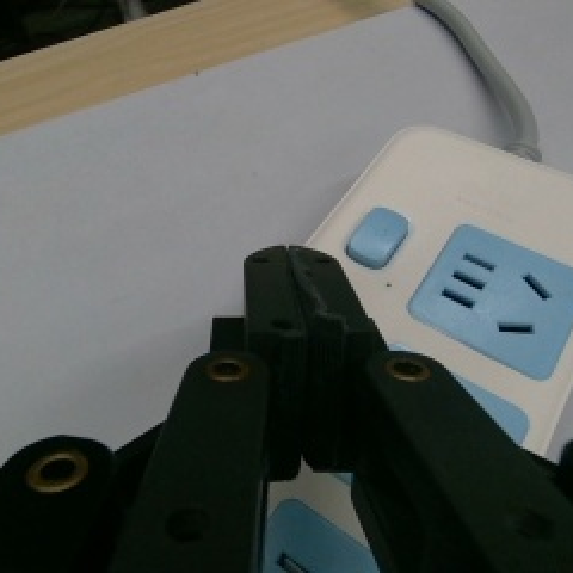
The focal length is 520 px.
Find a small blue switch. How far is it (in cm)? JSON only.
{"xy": [376, 237], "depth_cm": 13.5}
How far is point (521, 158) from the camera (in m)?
0.148
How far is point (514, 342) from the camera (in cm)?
11.7
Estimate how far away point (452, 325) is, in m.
0.121
